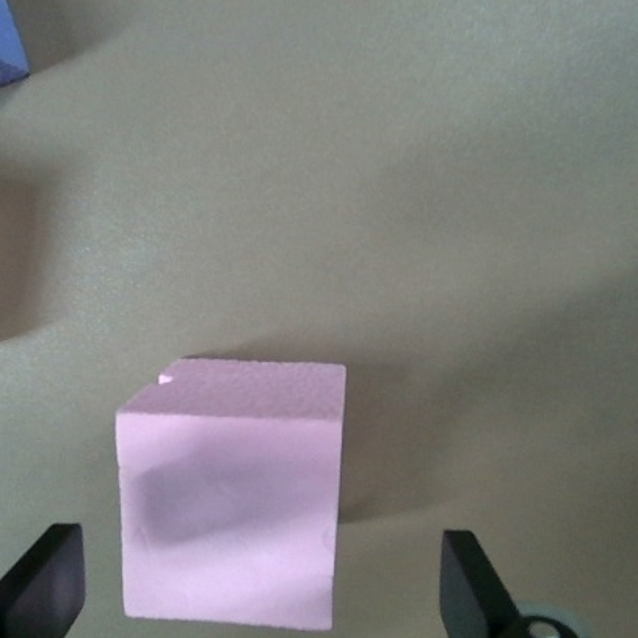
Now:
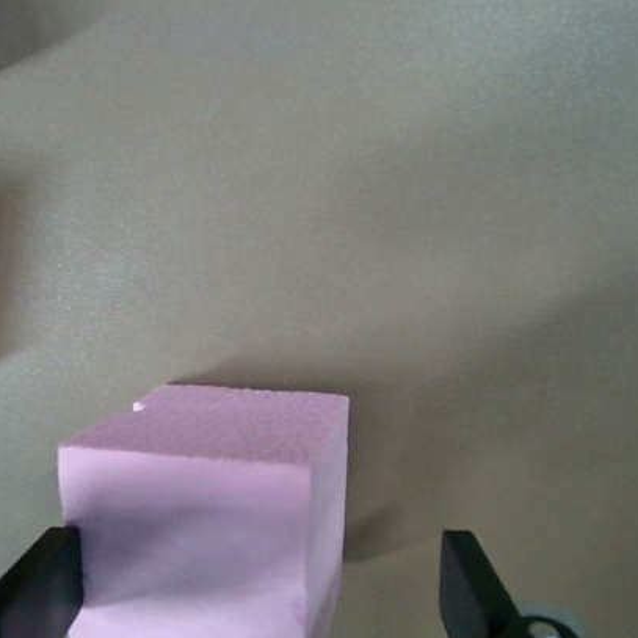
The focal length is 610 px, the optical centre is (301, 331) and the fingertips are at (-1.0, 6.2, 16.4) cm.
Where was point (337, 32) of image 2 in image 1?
[340, 43]
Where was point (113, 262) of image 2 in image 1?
[135, 246]
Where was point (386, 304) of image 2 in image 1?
[381, 289]
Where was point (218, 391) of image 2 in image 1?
[230, 363]
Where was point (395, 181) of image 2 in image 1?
[390, 178]
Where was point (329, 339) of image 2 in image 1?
[329, 318]
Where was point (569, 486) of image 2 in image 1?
[563, 459]
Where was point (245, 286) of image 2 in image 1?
[253, 270]
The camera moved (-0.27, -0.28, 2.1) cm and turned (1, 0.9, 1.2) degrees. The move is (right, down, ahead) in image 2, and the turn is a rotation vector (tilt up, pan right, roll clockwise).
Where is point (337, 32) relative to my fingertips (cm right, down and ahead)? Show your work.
In image 1: (340, 43)
Lens distortion: small
Without the rotation = (340, 43) rotated by (-1, -0.9, -1.2) degrees = (324, 55)
Parallax in y = 55 - 32 = 23 px
Pixels from centre = 55 - 331 = -276 px
Depth = (focal length · move down - pixels from centre · move ahead) / parallax = (610 · (-0.28) - (-276) · 2.1) / 23 = (-170.8 - (-579.6)) / 23 = 408.8 / 23 = 17.8 cm
Right of the camera = (x - centre x) · depth / focal length = (337 - 301) · 17.8 / 610 = 1.1 cm
Down from the camera = (y - centre y) · depth / focal length = (32 - 331) · 17.8 / 610 = -8.7 cm
From the fingertips = (right, down, depth) - fingertips = (1.1, -8.7, 17.8) - (-1.0, 6.2, 16.4) = (2.1, -14.9, 1.4) cm
Between the fingers? no
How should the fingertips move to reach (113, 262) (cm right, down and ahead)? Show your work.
In image 1: (135, 246)
Lens distortion: small, but the shift is too small to rely on once the turn is undone
Depth ≈ 18.8 cm
Right of the camera = (x - centre x) · depth / focal length = (113 - 301) · 18.8 / 610 = -5.8 cm
Down from the camera = (y - centre y) · depth / focal length = (262 - 331) · 18.8 / 610 = -2.1 cm
From the fingertips = (right, down, depth) - fingertips = (-5.8, -2.1, 18.8) - (-1.0, 6.2, 16.4) = (-4.8, -8.3, 2.4) cm
Between the fingers? no
